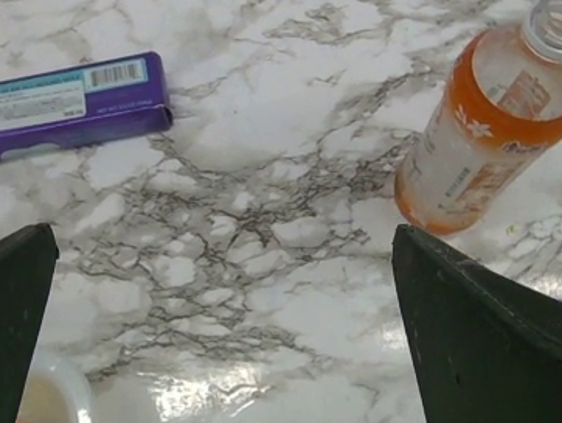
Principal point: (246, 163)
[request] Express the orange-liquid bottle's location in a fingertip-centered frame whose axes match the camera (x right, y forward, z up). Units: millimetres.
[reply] (128, 124, 52)
